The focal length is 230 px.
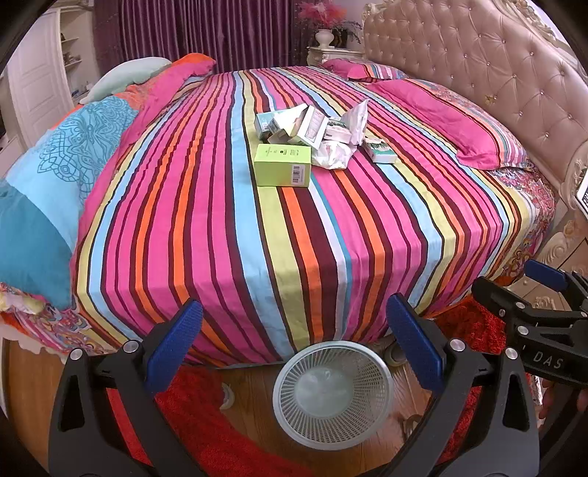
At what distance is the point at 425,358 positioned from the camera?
0.065 meters

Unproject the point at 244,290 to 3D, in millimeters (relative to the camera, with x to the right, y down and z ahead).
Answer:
(-59, 64, 270)

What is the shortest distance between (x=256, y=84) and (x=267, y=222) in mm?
893

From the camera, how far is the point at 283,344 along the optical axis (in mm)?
376

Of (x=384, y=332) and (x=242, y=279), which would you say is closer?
(x=242, y=279)

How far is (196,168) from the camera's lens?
393 millimetres

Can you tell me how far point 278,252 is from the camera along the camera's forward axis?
0.927 ft

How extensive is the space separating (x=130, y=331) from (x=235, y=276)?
23.3 cm

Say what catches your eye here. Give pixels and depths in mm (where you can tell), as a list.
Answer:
- tufted headboard [478,66]
- round bed [294,239]: 293 mm
- green box [283,165]: 322 mm
- white carton [290,121]: 384 mm
- white mesh wastebasket [333,391]
- blue quilt [48,184]

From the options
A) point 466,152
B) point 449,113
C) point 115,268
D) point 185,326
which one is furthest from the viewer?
point 449,113

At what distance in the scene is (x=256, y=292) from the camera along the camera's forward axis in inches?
10.78

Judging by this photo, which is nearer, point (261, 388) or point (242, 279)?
point (242, 279)

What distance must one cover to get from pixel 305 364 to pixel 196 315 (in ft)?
1.569

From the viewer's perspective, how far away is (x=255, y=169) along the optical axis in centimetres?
32.9

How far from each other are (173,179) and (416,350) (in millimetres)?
437

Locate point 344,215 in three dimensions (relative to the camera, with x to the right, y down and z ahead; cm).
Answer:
(7.2, -3.2, 31.1)

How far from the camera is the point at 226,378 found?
0.564 metres

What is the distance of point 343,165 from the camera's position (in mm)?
372
